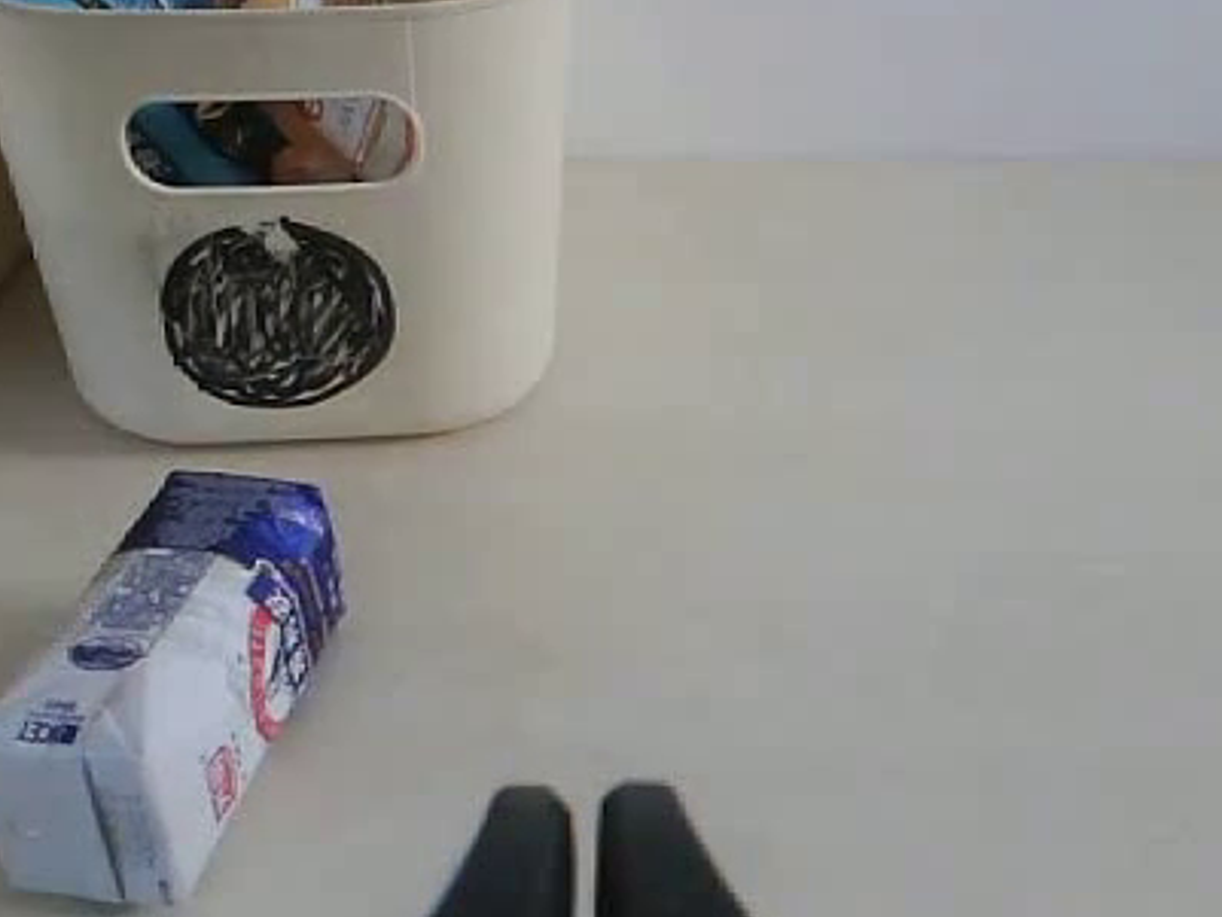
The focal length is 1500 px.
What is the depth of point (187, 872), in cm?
33.0
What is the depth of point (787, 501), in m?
0.459
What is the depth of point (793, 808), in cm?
35.7
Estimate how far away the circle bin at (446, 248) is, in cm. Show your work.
True size ≈ 15.7 cm
Edge pixels: (1, 131), (562, 131)
Apparent size = 562 − 1 = 561 px
Distance from the camera = focal length × true size ÷ apparent size = 1500 × 15.7 ÷ 561 = 42.0 cm
